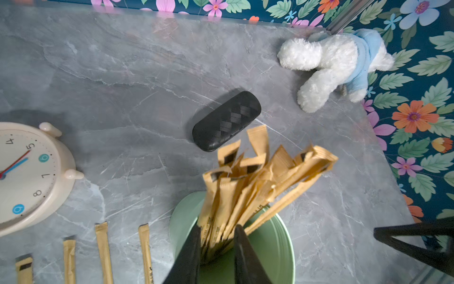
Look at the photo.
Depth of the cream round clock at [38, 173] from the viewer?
~197 millimeters
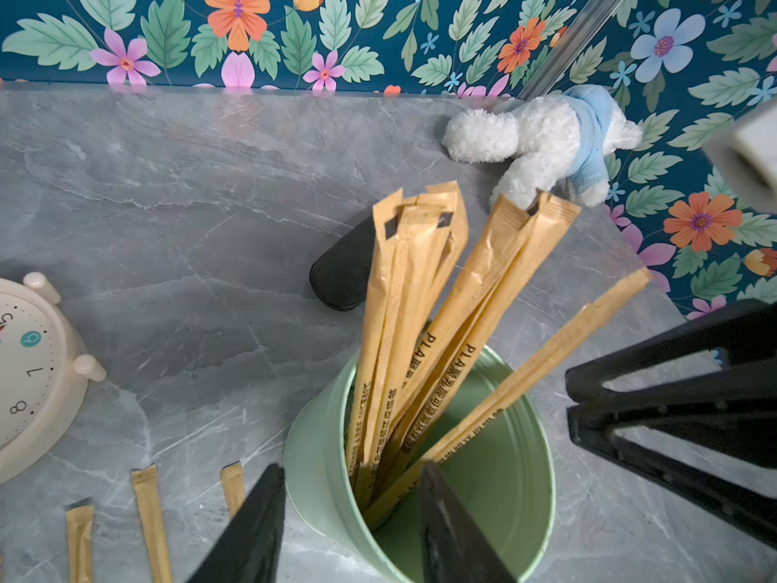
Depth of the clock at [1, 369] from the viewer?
~202 millimeters
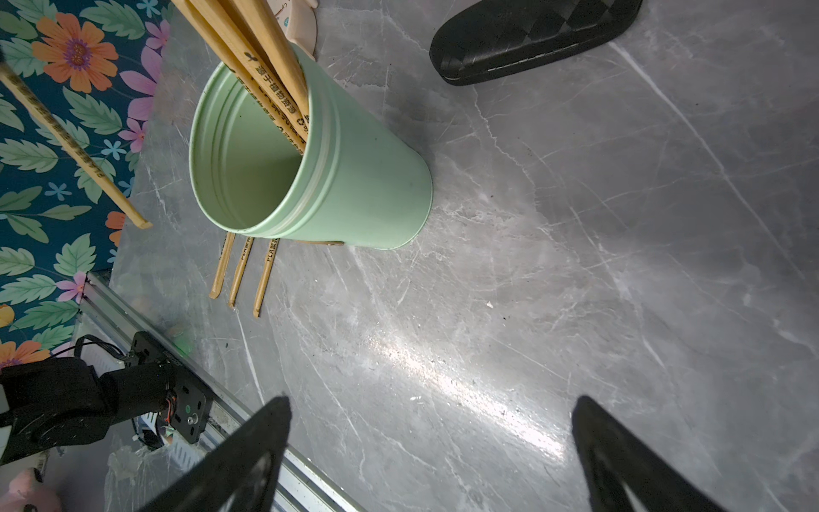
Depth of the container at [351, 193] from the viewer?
~174 millimeters
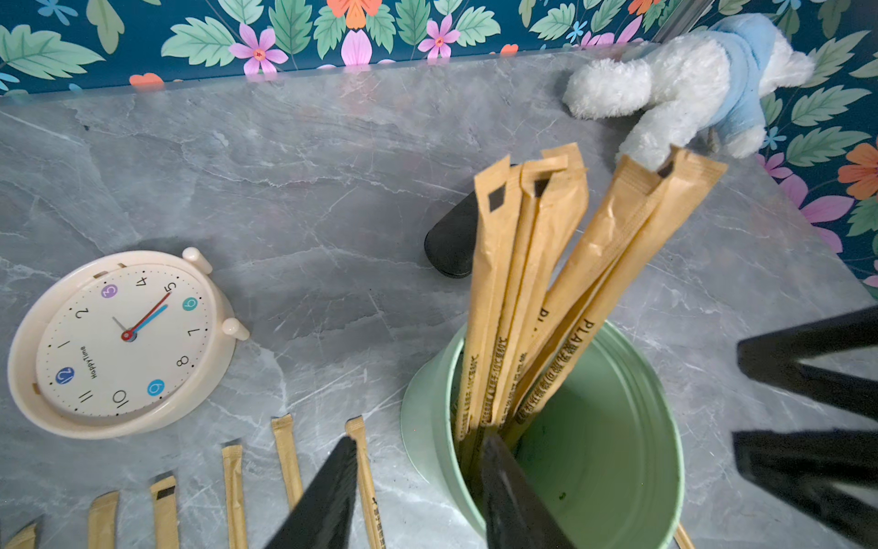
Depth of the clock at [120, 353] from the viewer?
~219 millimeters
